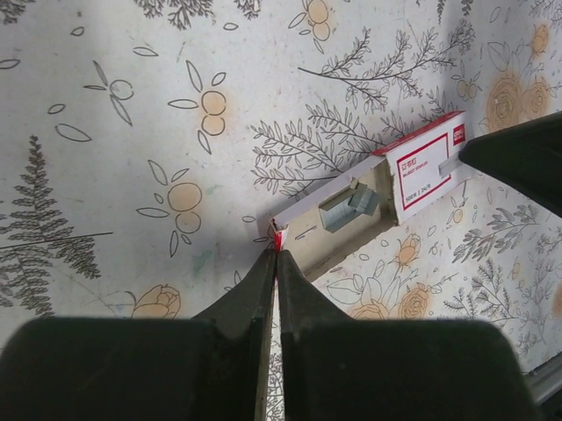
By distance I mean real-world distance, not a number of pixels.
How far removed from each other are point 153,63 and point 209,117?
0.025 m

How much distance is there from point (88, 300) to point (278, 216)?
0.252ft

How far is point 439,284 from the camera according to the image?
219 mm

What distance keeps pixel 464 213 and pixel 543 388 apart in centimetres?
26.3

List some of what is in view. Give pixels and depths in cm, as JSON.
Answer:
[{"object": "staples", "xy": [350, 208], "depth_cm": 16.3}, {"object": "tan tray", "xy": [329, 239], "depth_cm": 16.4}]

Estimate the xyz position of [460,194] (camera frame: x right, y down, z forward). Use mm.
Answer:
(111, -13, 213)

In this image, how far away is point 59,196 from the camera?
108mm

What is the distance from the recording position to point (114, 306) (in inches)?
4.82

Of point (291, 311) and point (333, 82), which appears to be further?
point (333, 82)

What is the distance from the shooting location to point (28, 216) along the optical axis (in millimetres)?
105

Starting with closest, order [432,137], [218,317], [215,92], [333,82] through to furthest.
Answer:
1. [218,317]
2. [215,92]
3. [333,82]
4. [432,137]

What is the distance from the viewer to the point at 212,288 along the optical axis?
140mm

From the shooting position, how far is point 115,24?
0.107 m

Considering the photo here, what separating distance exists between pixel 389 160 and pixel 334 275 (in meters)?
0.063

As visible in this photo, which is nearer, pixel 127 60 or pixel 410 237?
pixel 127 60

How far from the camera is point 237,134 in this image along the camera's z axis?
0.134 metres

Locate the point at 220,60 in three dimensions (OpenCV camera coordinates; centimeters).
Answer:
(-2.3, -5.7, 12.5)

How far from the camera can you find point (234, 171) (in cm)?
13.6
